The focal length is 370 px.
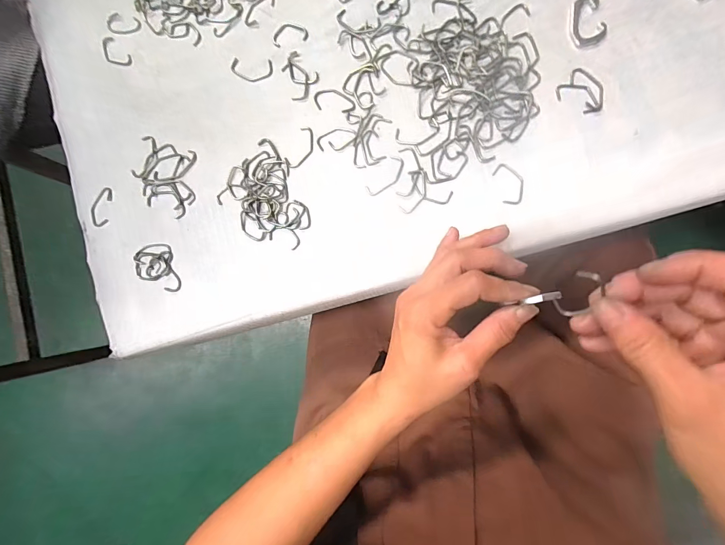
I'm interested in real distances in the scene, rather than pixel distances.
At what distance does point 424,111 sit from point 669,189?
20.5cm

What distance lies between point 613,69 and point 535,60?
60 millimetres

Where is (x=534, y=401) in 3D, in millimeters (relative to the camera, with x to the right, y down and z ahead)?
(175, 131, 373)

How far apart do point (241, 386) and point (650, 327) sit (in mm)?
1222

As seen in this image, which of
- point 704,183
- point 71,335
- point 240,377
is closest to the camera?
point 704,183

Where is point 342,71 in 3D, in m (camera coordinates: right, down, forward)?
(-0.018, -0.179, 0.327)

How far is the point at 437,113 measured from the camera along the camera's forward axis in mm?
315

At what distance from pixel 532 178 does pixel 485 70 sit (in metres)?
0.10

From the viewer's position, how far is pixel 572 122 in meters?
0.30

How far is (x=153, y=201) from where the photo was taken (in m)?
0.35

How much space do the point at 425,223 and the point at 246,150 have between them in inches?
6.96

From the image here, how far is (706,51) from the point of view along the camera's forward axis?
0.28m

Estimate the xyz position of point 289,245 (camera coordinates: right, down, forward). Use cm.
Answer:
(-6.6, -2.4, 32.9)

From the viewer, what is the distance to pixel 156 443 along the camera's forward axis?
135.5 cm

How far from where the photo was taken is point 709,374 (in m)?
0.16

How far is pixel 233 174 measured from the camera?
13.41 inches

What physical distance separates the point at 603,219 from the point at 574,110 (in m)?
0.09

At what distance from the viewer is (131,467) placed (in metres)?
1.35

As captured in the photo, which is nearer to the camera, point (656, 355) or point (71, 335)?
point (656, 355)

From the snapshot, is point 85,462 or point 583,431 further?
point 85,462

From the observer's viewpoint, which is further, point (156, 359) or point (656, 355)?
point (156, 359)

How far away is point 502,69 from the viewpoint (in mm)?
307

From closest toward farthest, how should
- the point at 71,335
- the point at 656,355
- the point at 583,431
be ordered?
the point at 656,355, the point at 583,431, the point at 71,335
